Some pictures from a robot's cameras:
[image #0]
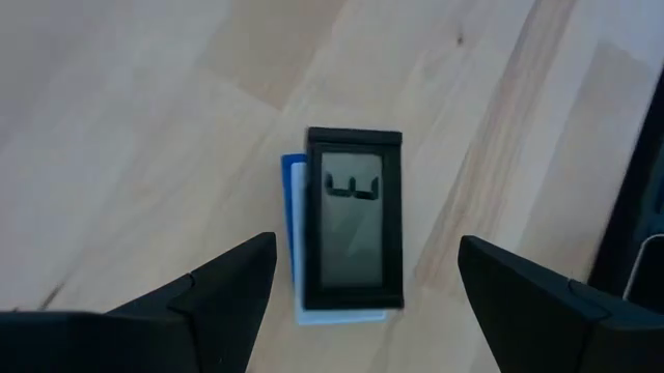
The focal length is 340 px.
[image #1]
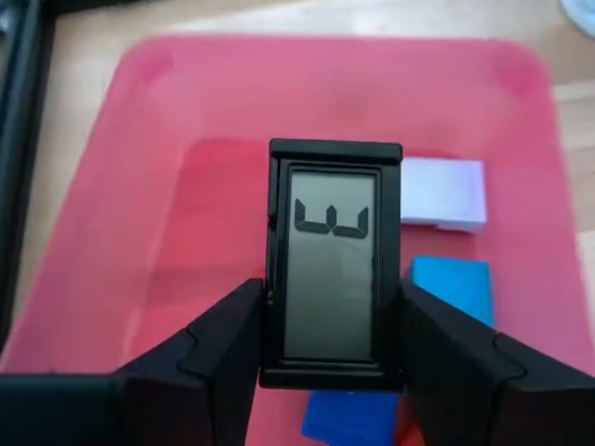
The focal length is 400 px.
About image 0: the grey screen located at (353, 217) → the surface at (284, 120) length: 7.1cm
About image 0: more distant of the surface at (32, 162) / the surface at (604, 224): the surface at (604, 224)
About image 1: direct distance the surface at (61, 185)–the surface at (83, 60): 10.6cm
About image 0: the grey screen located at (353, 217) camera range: 12.0cm
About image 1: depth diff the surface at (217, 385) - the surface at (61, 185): -17.9cm
